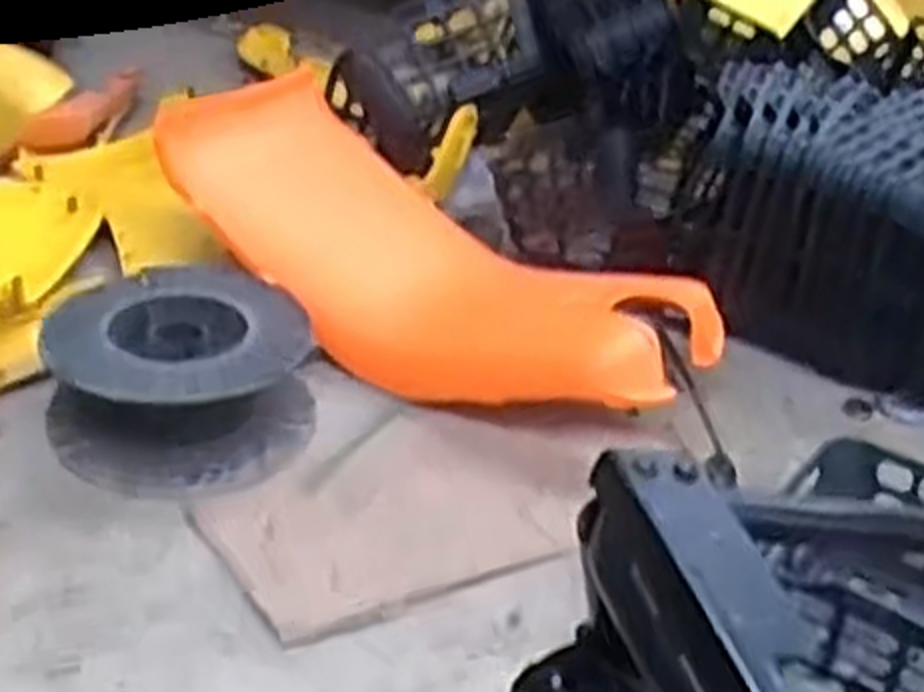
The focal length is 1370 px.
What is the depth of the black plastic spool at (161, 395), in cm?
136.6
